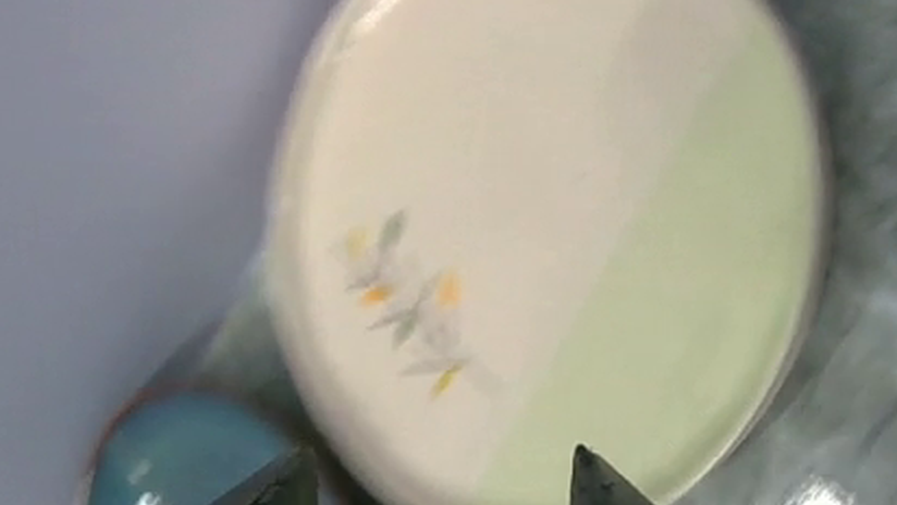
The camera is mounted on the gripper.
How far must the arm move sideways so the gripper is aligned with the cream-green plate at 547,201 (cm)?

right 3.0 centimetres

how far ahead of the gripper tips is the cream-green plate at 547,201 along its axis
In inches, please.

5.6 inches

